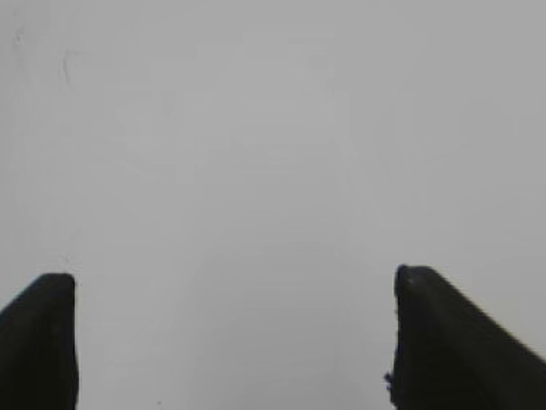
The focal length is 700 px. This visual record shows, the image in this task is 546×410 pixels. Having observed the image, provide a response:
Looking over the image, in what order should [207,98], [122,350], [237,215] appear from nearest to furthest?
[122,350]
[237,215]
[207,98]

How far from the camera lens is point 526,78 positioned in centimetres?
52.9

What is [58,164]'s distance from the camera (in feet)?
1.47

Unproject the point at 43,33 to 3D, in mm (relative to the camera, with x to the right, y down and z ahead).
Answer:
(-173, -129, 524)

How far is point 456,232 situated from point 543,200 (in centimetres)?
6.6

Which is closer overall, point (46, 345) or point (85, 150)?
point (46, 345)

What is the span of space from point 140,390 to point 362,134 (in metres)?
0.23

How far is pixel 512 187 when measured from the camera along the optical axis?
1.522ft

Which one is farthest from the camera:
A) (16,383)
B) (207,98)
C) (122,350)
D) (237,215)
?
(207,98)

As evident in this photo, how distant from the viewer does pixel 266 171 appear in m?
0.46

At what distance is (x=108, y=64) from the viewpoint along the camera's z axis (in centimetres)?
50.9

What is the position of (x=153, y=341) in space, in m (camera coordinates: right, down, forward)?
(-0.065, 0.073, 0.380)

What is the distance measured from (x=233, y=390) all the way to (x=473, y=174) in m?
0.22

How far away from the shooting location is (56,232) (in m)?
0.42

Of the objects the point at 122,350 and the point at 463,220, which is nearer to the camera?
the point at 122,350

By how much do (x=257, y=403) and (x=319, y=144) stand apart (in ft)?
0.60

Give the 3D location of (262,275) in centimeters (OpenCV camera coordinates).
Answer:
(-0.6, 4.1, 41.0)

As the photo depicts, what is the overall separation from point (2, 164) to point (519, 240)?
327mm

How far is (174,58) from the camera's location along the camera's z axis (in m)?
0.52

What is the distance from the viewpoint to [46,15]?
0.54 m

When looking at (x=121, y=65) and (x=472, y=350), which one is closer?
(x=472, y=350)

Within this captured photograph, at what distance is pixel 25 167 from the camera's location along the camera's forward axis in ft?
1.46

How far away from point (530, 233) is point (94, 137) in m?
0.29
